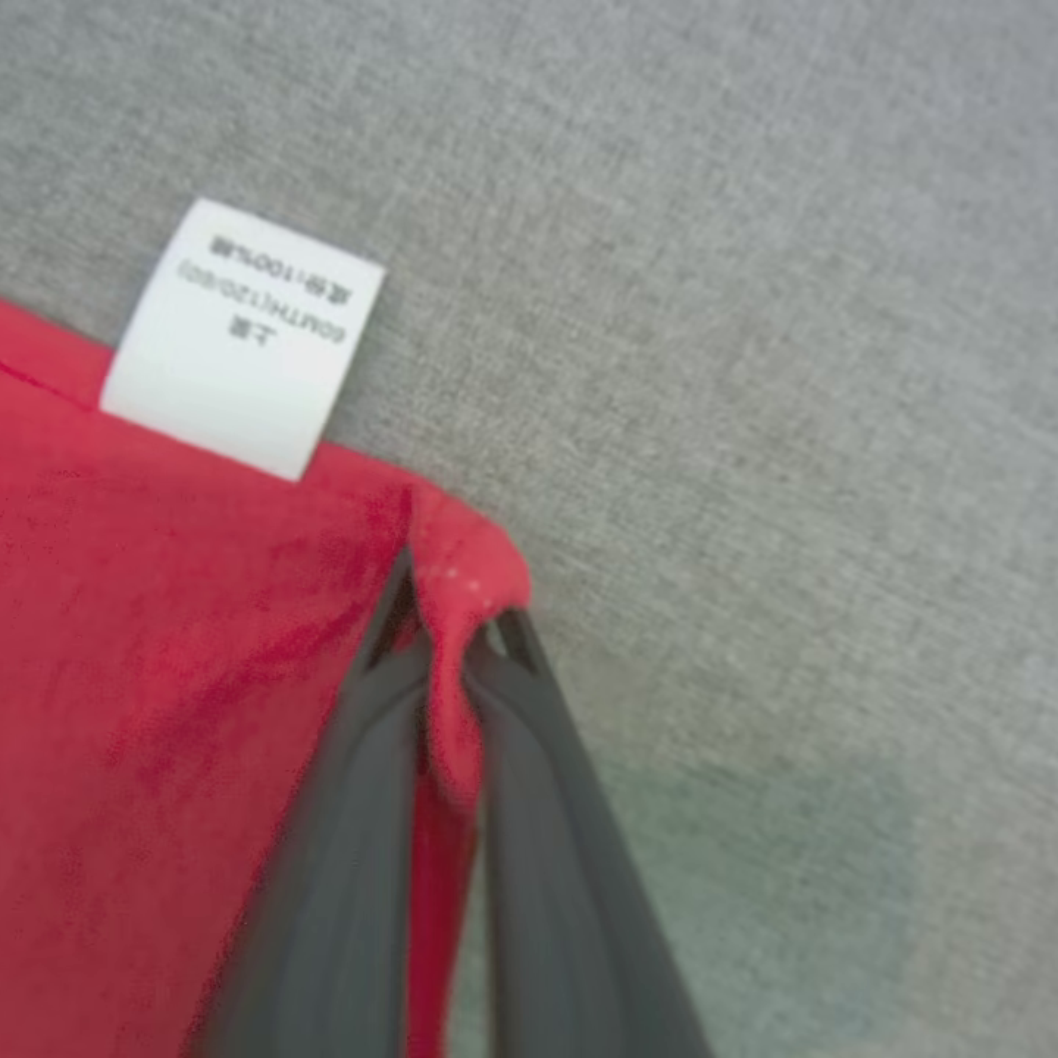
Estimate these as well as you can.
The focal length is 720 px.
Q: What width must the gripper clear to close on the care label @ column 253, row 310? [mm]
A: 26 mm.
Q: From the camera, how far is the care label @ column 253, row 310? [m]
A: 0.090 m.
